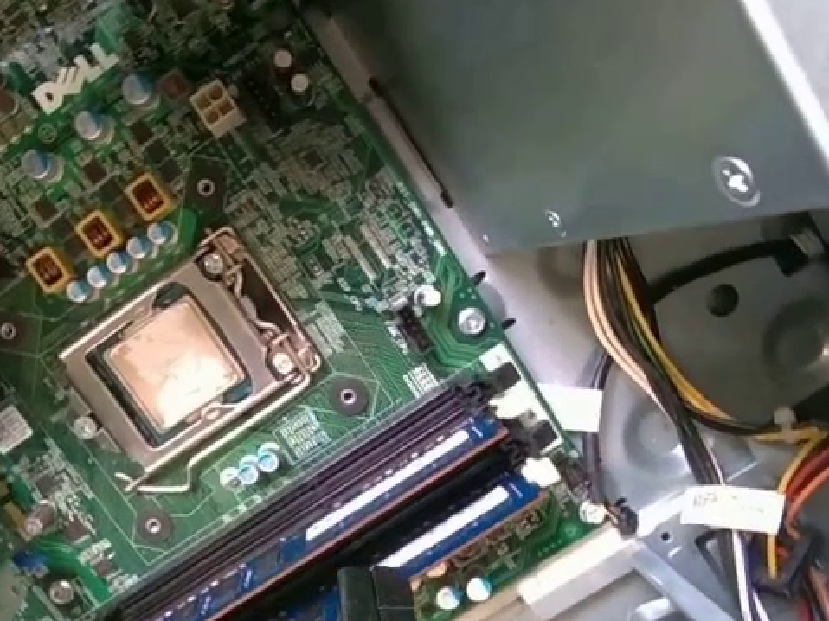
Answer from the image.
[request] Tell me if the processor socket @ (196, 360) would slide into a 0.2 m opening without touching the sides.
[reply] Yes.
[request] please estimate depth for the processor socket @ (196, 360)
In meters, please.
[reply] 0.204 m.
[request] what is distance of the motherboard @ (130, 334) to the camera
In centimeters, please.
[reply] 20.4 cm.
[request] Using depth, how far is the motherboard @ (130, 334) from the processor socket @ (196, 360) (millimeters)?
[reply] 21 mm.
